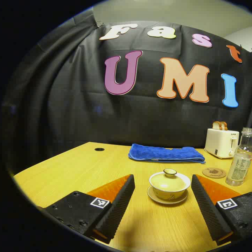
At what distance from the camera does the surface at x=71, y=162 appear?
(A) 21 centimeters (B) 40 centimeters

B

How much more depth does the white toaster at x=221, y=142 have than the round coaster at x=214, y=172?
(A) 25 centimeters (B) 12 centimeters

B

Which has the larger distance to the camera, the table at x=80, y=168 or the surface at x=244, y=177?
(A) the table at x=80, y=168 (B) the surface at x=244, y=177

A

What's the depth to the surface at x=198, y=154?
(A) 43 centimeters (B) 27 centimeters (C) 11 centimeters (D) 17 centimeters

A

